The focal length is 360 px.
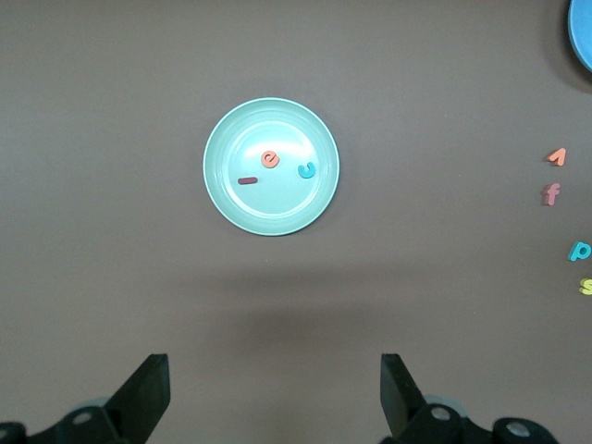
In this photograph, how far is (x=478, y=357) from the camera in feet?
1.874

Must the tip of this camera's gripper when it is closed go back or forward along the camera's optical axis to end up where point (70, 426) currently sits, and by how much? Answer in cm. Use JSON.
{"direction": "back", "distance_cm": 6.5}

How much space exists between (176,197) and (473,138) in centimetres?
46.0

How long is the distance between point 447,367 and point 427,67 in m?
0.468

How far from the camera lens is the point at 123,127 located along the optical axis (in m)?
0.541

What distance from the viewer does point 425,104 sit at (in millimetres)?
531

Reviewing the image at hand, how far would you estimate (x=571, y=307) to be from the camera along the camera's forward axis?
1.841ft

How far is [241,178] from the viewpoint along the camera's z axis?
540mm

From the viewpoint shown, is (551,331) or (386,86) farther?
(551,331)

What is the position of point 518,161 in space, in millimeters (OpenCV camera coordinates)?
(332, -98, 538)

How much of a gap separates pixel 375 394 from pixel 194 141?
492 mm

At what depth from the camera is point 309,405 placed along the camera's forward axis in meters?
0.584

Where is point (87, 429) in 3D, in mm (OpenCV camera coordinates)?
(-58, 56, 98)

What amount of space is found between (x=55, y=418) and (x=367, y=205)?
62.3cm

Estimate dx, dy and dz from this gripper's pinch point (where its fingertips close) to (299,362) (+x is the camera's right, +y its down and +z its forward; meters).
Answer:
(0.011, 0.157, 0.412)

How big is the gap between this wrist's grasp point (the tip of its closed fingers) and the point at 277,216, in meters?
0.386

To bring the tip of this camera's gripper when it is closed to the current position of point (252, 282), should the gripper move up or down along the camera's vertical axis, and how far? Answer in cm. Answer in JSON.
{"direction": "down", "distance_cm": 2.7}

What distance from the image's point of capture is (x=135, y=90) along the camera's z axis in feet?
1.756

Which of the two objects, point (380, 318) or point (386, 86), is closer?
point (386, 86)

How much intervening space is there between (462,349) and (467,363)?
2.7cm

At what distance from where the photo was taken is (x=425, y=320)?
56.6cm

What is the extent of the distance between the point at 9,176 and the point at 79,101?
0.161 meters

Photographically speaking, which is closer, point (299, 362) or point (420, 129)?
point (420, 129)

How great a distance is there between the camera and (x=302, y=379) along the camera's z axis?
1.900 feet

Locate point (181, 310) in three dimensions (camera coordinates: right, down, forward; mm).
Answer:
(-187, 135, 570)
